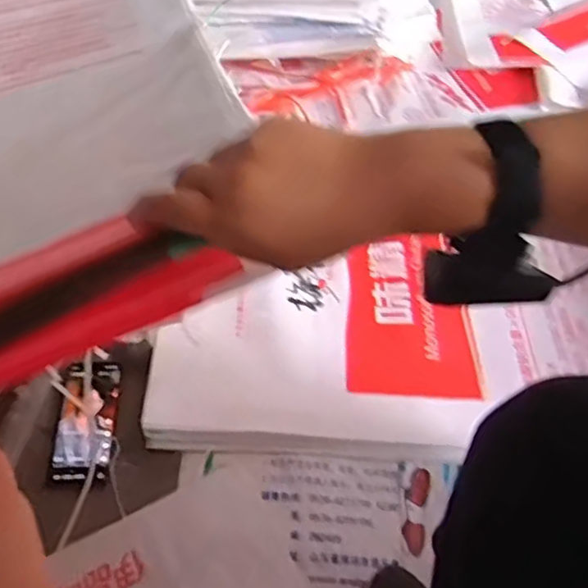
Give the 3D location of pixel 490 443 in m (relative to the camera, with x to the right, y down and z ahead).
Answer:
(0.123, 0.090, 0.414)

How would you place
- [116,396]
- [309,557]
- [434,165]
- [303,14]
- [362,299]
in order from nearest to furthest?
[434,165], [309,557], [116,396], [362,299], [303,14]

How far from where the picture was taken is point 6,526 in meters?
0.356

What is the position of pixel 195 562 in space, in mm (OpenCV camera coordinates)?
(-117, 303, 760)

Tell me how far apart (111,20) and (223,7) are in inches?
22.98

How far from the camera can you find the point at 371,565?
0.781m

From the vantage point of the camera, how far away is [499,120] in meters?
0.345

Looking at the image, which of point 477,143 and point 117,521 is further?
point 117,521

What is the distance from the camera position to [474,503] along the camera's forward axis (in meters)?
0.416

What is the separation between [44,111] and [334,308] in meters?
0.521

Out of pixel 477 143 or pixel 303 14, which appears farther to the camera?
pixel 303 14

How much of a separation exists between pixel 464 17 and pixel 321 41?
1.389 feet

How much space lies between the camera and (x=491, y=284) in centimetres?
35.6

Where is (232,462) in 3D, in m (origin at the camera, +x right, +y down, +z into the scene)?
(-0.082, 0.210, 0.827)

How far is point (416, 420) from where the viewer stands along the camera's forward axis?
868 millimetres

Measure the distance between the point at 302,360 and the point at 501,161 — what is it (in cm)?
60.5

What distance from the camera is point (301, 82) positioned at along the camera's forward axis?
128.1 centimetres

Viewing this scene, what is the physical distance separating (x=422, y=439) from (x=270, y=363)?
0.224 meters

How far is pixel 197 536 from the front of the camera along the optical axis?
2.541 feet

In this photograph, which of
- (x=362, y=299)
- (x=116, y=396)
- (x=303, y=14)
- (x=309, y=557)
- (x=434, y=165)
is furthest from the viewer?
(x=303, y=14)

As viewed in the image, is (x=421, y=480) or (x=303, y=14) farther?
(x=303, y=14)

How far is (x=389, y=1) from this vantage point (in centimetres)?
118.6

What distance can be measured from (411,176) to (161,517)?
603 mm
